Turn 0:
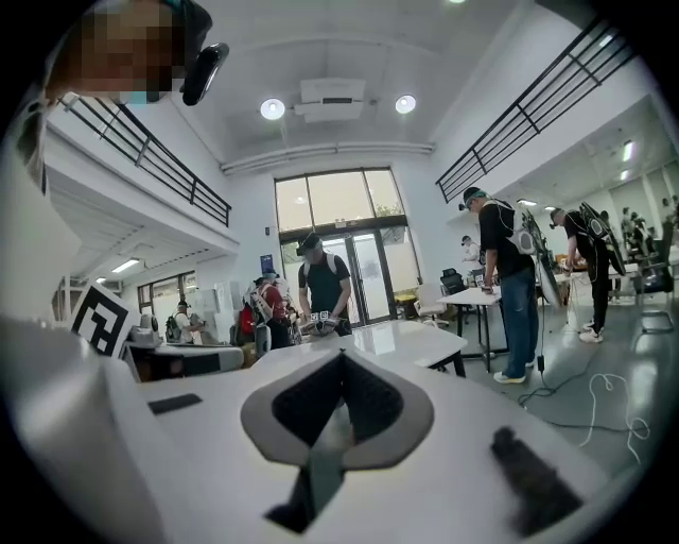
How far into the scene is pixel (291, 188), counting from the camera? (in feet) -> 14.2 ft
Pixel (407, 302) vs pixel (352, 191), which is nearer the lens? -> pixel (407, 302)
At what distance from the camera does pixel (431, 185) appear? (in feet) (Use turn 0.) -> 14.4 ft
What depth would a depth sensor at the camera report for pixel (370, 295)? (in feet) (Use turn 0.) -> 13.9 ft
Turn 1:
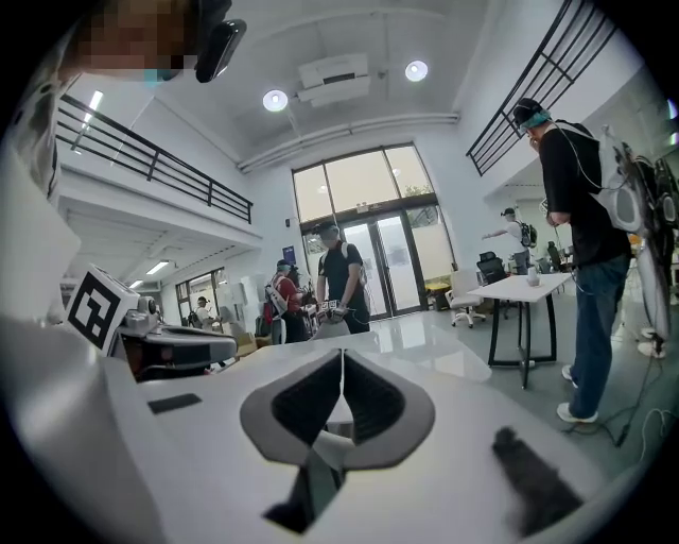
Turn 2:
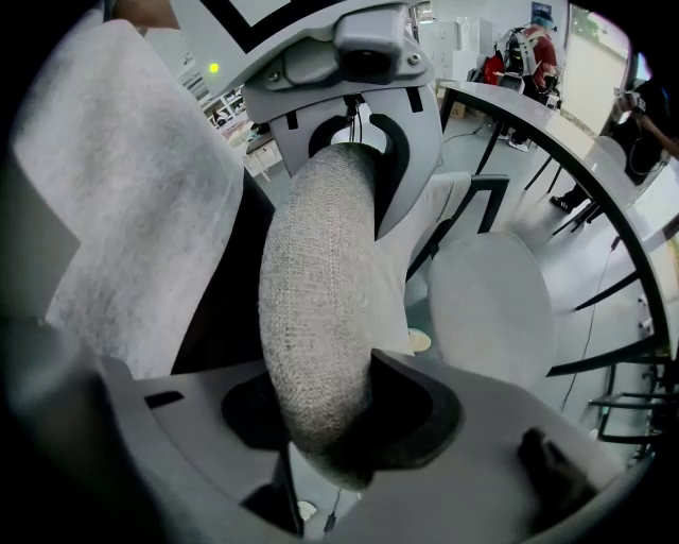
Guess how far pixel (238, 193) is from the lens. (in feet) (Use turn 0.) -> 12.8 ft
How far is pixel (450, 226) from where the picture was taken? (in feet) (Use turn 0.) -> 14.0 ft
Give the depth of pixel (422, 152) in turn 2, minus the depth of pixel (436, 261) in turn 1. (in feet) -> -11.7 ft
